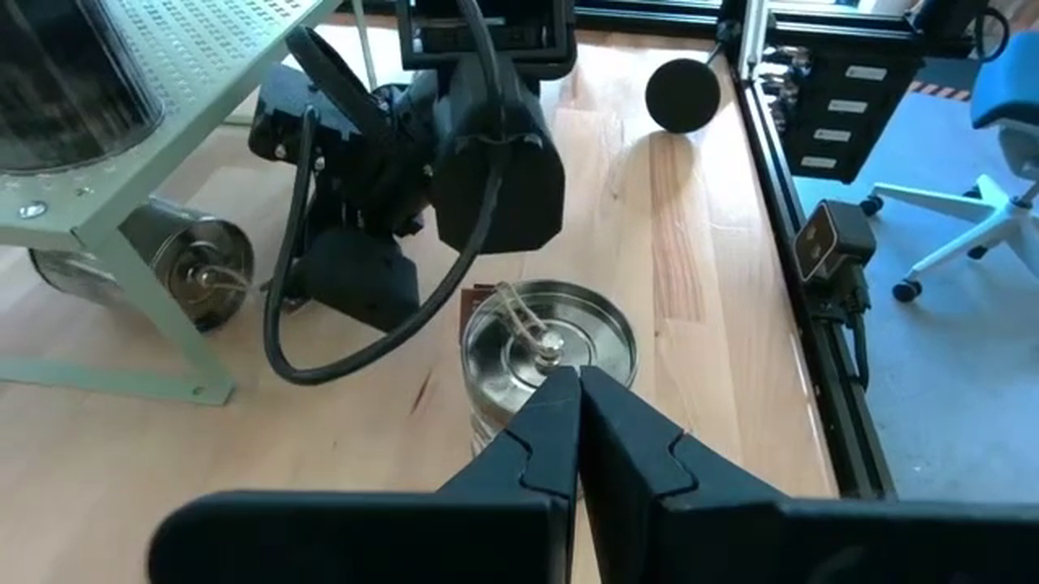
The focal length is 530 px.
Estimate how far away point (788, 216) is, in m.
0.426
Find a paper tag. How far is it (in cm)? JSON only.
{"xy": [846, 106], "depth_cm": 68.7}
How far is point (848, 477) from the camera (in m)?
0.283
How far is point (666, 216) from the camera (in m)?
0.428
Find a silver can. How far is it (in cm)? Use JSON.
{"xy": [513, 351], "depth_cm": 23.0}
